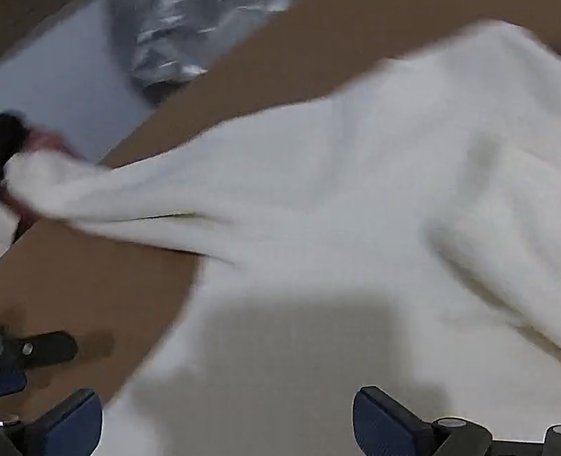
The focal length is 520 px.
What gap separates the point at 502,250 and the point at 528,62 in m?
0.15

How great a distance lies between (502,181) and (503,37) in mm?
132

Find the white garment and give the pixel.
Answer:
(372,284)

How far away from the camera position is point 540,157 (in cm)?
25.5

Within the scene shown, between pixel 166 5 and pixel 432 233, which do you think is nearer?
pixel 432 233

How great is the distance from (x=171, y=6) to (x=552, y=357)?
846mm

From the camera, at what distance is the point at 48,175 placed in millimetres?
507

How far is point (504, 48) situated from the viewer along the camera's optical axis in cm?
32.0

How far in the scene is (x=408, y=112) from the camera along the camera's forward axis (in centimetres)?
32.5

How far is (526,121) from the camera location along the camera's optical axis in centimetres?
27.7

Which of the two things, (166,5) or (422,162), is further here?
(166,5)

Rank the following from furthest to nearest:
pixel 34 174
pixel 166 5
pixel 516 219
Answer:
1. pixel 166 5
2. pixel 34 174
3. pixel 516 219

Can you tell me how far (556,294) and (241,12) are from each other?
33.37 inches

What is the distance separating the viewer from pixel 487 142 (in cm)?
28.0

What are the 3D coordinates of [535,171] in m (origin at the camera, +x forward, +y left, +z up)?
(0.250, -0.130, 0.031)

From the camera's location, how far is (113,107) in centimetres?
96.6

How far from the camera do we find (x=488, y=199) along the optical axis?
254 millimetres

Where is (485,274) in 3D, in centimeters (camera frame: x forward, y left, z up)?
(22.5, -9.2, -1.9)
